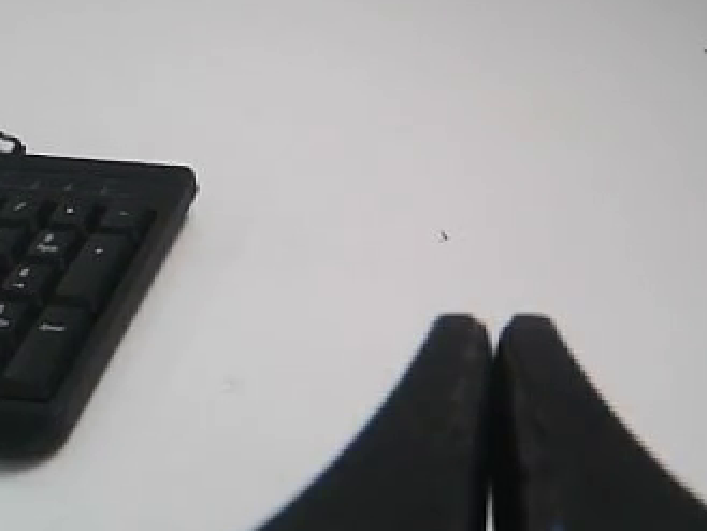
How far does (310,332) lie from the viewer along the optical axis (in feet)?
1.28

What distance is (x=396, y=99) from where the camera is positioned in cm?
51.8

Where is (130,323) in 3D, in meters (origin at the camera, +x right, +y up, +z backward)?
(-0.079, -0.020, -0.399)

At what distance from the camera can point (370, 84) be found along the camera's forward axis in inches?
20.97

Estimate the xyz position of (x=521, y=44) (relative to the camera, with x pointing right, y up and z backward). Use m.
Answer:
(0.090, 0.120, -0.562)

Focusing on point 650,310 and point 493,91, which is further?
point 493,91

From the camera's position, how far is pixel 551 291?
1.322ft

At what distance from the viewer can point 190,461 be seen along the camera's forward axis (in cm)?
34.9

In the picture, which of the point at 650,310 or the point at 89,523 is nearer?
the point at 89,523

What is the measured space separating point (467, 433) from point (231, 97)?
0.45 m

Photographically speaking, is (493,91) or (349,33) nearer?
(493,91)

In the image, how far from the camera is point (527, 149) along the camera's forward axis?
0.48 metres

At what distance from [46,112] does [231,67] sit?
0.09 metres

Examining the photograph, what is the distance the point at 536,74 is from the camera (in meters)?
0.54

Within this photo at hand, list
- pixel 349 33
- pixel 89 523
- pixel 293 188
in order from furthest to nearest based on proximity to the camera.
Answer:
pixel 349 33, pixel 293 188, pixel 89 523

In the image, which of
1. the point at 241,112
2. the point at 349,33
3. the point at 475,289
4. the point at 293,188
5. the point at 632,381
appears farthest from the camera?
the point at 349,33

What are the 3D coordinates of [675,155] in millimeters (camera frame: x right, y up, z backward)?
(147, 49, -471)

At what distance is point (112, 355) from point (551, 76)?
0.27m

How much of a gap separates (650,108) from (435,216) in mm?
140

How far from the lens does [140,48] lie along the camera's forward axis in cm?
56.8

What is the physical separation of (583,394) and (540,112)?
42.4 centimetres

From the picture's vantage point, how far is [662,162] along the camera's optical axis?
46.9cm

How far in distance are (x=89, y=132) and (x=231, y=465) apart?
0.711 ft
